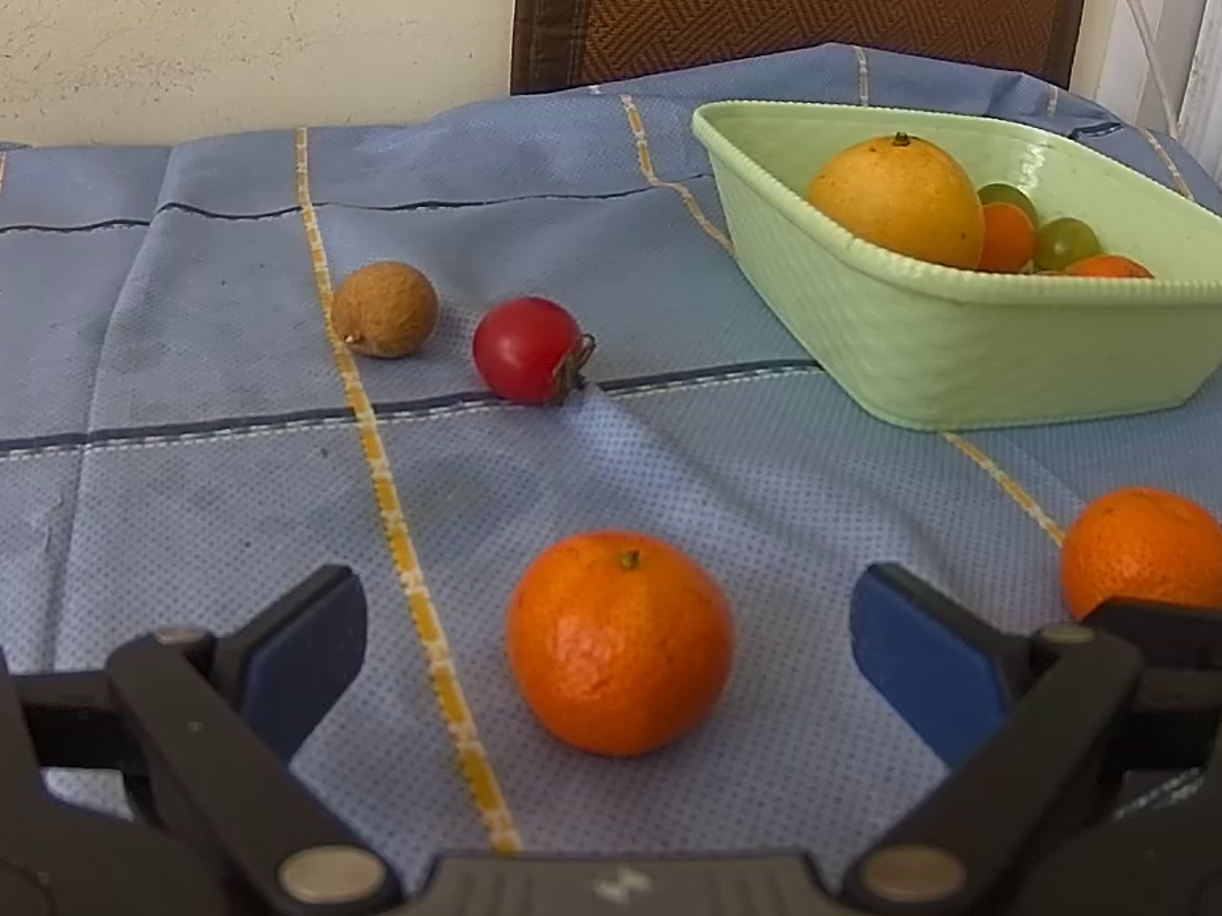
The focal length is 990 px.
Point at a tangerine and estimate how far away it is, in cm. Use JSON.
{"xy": [614, 633], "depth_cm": 14.8}
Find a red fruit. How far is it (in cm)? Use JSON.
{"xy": [527, 342], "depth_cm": 24.6}
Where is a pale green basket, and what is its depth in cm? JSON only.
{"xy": [930, 347], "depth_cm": 23.9}
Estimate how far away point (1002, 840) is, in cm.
6.2
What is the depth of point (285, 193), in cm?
39.8
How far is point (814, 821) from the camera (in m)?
0.149
